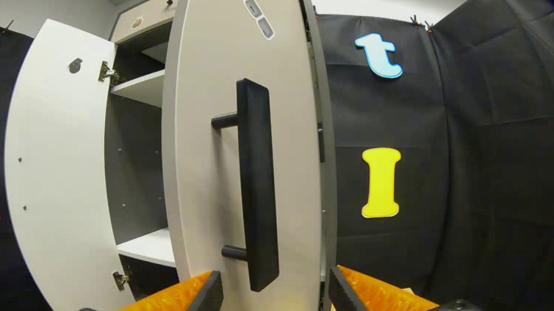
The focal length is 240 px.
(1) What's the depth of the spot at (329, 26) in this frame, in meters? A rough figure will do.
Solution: 1.07
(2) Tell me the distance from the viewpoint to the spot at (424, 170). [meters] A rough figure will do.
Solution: 0.89
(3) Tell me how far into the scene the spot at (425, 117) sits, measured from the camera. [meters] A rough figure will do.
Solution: 0.92
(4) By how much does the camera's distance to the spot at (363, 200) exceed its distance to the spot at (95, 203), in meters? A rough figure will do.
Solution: 0.53
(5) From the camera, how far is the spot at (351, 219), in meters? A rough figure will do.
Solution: 0.93
